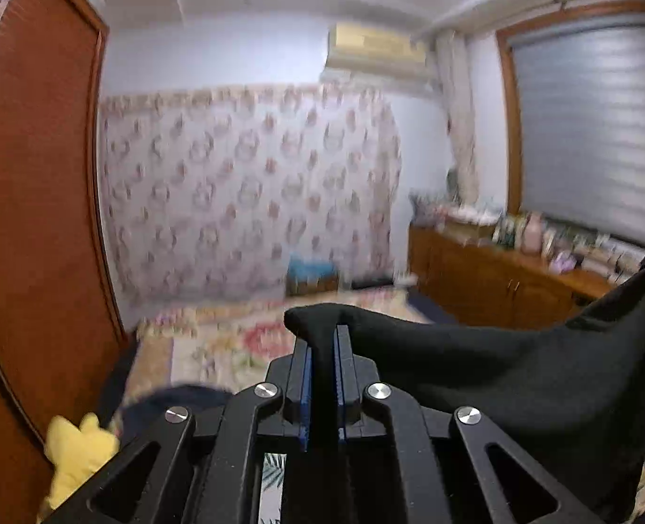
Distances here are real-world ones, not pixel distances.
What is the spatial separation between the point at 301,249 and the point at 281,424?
201.1 cm

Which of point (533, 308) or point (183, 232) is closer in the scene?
point (533, 308)

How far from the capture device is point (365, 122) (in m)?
1.948

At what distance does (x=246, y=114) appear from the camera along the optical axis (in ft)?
5.607

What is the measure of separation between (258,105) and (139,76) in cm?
91.0

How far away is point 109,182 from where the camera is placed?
152.0 cm

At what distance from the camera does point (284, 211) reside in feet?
6.470

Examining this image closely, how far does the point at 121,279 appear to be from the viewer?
173.1 centimetres

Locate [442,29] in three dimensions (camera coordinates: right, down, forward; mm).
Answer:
(974, -1902, 1664)

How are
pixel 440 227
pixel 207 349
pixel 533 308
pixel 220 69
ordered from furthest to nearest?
pixel 440 227 > pixel 220 69 > pixel 533 308 > pixel 207 349

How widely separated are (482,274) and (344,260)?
3.285 feet

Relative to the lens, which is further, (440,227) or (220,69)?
(440,227)

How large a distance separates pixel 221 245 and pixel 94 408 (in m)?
1.419

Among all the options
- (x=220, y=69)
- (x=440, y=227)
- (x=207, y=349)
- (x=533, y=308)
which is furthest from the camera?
(x=440, y=227)

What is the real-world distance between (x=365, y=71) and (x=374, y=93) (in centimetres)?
18.3

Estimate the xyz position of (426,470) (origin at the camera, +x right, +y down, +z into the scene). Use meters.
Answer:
(0.022, 0.045, 0.048)

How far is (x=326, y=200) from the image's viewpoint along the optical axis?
2.035m

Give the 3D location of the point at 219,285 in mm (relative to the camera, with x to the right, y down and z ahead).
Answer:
(-720, 167, 1958)

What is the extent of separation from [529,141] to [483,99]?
0.515 meters

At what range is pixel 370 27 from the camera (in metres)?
1.728

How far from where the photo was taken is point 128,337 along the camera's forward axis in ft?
3.478

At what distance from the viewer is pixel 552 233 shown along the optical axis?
1312mm
